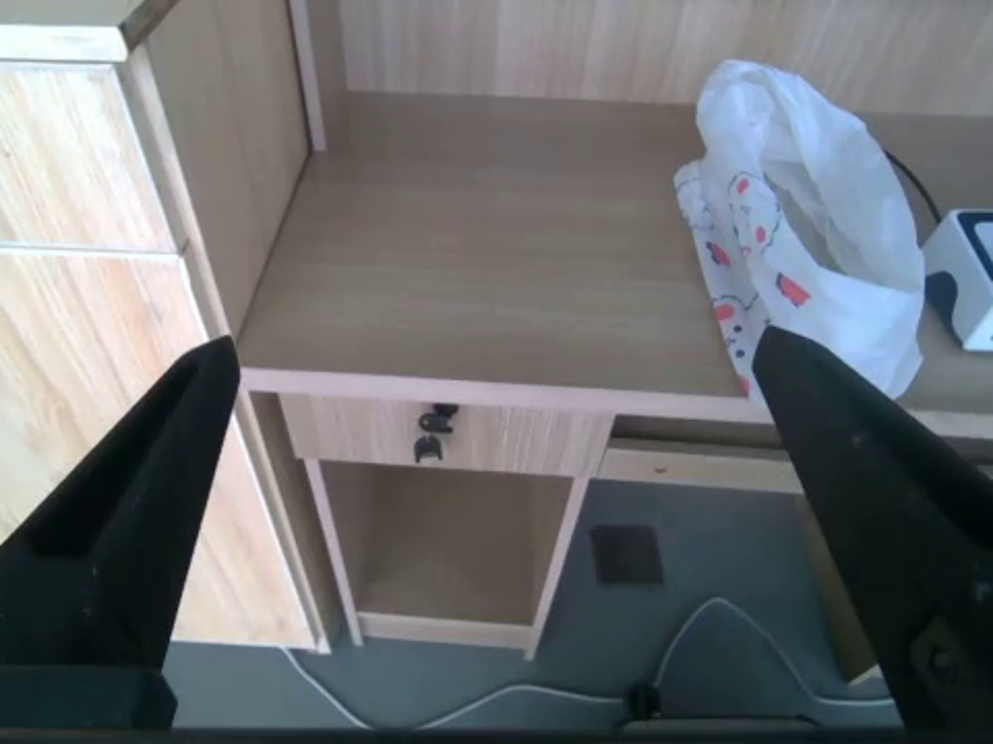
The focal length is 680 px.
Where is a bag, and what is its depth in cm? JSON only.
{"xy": [803, 207], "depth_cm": 56.1}
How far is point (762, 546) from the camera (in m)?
1.05
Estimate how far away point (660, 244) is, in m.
0.58
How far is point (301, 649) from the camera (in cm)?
96.6
